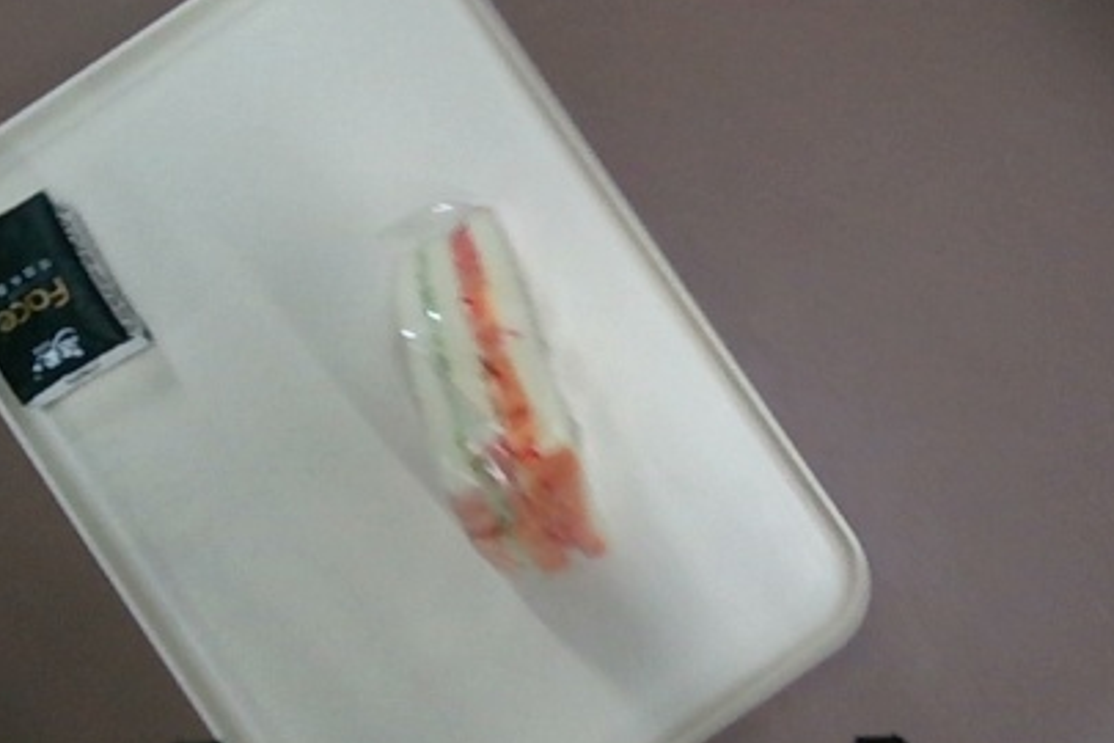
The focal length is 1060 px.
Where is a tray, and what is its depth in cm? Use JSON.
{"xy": [276, 631], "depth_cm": 44.7}
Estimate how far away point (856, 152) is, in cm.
46.1
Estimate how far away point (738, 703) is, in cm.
44.9
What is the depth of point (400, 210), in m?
0.46
